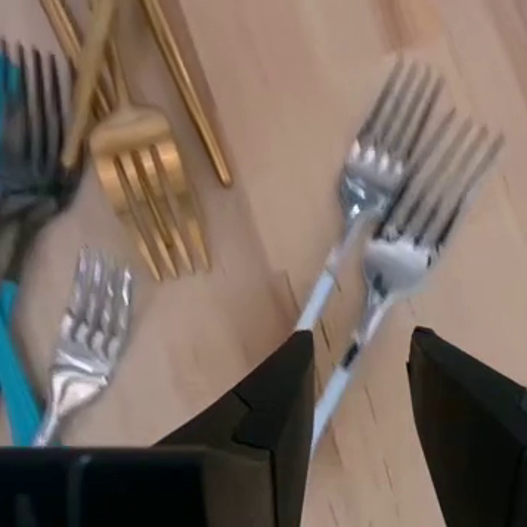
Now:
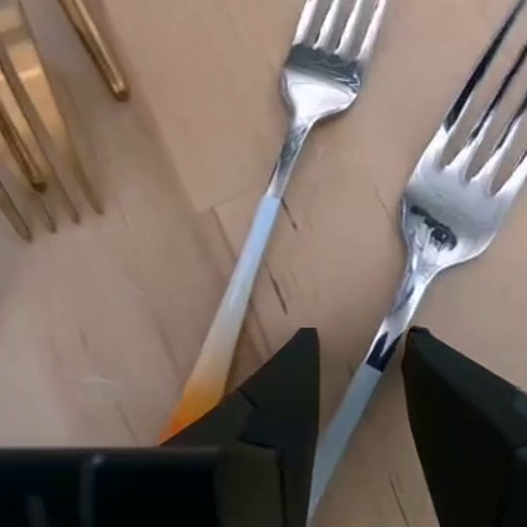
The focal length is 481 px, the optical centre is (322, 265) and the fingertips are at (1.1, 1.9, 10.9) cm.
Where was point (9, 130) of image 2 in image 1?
[156, 210]
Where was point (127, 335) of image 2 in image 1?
[223, 352]
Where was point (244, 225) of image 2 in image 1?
[305, 284]
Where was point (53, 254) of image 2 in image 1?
[176, 293]
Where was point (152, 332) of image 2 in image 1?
[239, 352]
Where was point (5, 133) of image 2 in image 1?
[153, 212]
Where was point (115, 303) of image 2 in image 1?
[216, 330]
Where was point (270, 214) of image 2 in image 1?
[325, 279]
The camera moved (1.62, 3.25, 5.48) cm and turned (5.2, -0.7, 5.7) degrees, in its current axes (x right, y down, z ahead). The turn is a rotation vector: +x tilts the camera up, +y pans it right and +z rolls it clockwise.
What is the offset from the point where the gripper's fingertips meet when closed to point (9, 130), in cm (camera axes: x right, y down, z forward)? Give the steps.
In image 1: (156, 210)
Lens distortion: small
Without the rotation = (156, 210) rotated by (-5.2, 0.7, -5.7) degrees = (161, 270)
Disparity in x = 161 - 9 = 152 px
Pixels from centre = 161 - 322 = -161 px
Depth = (focal length * move right - pixels from centre * move ahead) / disparity = (481 * 1.62 - (-161) * 5.48) / 152 = (779.22 - (-882.28)) / 152 = 1661.5 / 152 = 10.9 cm
Right of the camera = (x - centre x) * depth / focal length = (9 - 322) * 10.9 / 481 = -7.1 cm
Down from the camera = (y - centre y) * depth / focal length = (130 - 265) * 10.9 / 481 = -3.1 cm
From the fingertips = (right, down, depth) - fingertips = (-7.1, -3.1, 10.9) - (1.1, 1.9, 10.9) = (-8.2, -5.0, 0.0) cm
Between the fingers? no
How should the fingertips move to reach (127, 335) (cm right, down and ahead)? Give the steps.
In image 1: (223, 352)
Lens distortion: small
Without the rotation = (223, 352) rotated by (-5.2, 0.7, -5.7) degrees = (239, 407)
Disparity in x = 239 - 127 = 112 px
Pixels from centre = 239 - 322 = -83 px
Depth = (focal length * move right - pixels from centre * move ahead) / disparity = (481 * 1.62 - (-83) * 5.48) / 112 = (779.22 - (-454.84)) / 112 = 1234.06 / 112 = 11.0 cm
Right of the camera = (x - centre x) * depth / focal length = (127 - 322) * 11.0 / 481 = -4.5 cm
Down from the camera = (y - centre y) * depth / focal length = (335 - 265) * 11.0 / 481 = 1.6 cm
From the fingertips = (right, down, depth) - fingertips = (-4.5, 1.6, 11.0) - (1.1, 1.9, 10.9) = (-5.6, -0.3, 0.1) cm
Between the fingers? no
